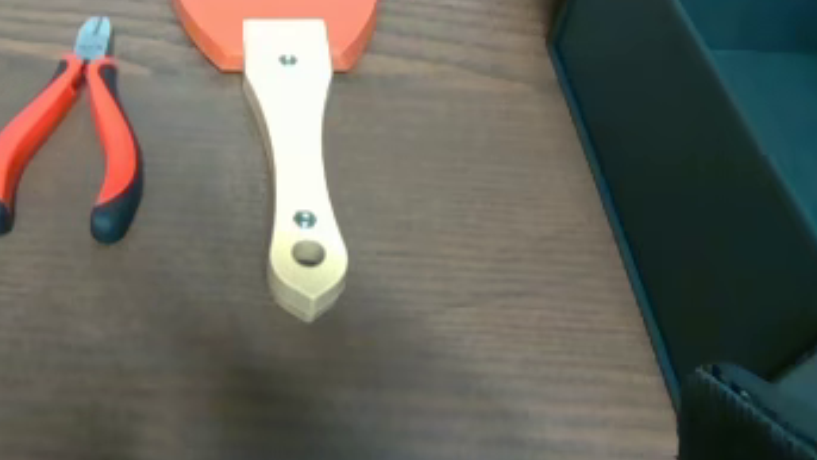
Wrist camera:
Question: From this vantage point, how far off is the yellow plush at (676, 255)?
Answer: No yellow plush in view, so I can't say.

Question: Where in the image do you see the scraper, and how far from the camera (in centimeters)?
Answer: (296, 151), 26.8 cm

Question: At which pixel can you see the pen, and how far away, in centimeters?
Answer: I'd need a view that shows the pen, and this one doesn't.

